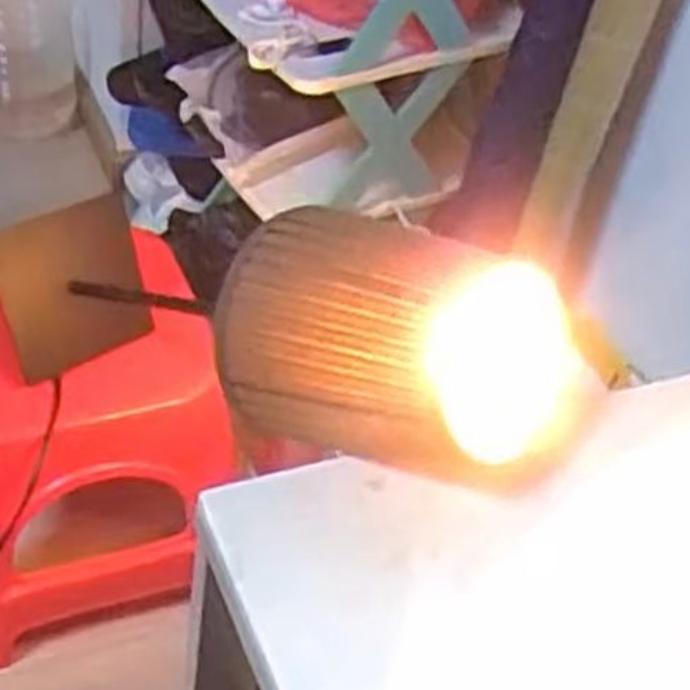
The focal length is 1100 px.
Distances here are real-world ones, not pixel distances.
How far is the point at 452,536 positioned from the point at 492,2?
0.474 meters

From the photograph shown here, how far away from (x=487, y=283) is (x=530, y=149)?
477 millimetres

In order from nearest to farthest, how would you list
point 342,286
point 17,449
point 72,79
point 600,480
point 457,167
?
point 342,286 → point 600,480 → point 17,449 → point 457,167 → point 72,79

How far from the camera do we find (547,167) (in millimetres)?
919

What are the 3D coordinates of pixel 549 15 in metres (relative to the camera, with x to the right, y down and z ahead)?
(0.168, -0.273, 0.912)

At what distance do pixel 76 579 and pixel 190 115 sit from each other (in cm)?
42.9

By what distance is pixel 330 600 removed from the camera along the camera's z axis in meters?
0.585

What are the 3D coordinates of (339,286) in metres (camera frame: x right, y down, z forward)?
(-0.003, -0.031, 0.577)

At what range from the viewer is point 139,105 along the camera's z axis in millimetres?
1148

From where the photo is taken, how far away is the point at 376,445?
1.988 ft

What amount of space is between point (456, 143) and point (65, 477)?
1.440 ft

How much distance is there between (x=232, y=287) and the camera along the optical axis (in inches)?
24.01

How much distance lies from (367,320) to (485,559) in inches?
6.15

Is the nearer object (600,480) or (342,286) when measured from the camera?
(342,286)

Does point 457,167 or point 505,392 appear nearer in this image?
point 505,392

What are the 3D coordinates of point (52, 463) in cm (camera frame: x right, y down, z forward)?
(-23.1, 9.4, 85.4)

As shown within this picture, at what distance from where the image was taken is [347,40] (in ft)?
2.799

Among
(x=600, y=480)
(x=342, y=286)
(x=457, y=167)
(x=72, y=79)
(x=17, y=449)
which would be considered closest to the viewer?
(x=342, y=286)

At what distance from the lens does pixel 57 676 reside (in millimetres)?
957

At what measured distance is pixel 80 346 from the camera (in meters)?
0.915

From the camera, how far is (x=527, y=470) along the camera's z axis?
25.45 inches

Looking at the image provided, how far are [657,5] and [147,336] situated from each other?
1.551 feet

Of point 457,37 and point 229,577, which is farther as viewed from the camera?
point 457,37
